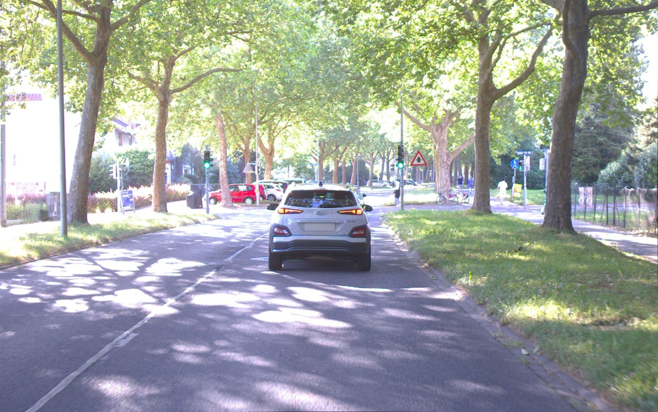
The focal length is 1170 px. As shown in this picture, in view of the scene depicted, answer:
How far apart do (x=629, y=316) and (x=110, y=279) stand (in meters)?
9.09

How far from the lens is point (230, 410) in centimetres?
797

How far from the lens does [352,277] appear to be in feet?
63.0

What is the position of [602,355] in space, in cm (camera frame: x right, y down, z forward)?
(220, 121, 936)

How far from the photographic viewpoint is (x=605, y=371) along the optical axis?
8.82 metres

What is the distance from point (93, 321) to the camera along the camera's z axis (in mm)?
13016

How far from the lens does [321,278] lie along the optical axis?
1921 cm

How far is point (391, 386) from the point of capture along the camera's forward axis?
29.3ft

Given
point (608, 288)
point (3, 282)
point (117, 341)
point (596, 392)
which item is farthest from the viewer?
point (3, 282)

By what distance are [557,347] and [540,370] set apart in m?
0.63

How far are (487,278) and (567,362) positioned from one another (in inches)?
295

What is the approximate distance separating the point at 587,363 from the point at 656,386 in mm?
1183

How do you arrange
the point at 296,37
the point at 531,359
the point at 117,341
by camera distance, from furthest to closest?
the point at 296,37, the point at 117,341, the point at 531,359

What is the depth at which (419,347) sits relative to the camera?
36.4 ft

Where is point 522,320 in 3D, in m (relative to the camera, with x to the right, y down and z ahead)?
(2.05, 1.24, 12.29)

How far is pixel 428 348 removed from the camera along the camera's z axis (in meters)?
11.1

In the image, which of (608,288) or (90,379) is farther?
(608,288)

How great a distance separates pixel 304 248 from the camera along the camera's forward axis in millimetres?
20141

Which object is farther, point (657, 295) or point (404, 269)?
point (404, 269)

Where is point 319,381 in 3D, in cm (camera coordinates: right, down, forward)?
(-6, 138, 908)

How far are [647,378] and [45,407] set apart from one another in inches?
163

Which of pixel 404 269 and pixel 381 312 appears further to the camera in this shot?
pixel 404 269

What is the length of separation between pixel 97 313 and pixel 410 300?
4204mm
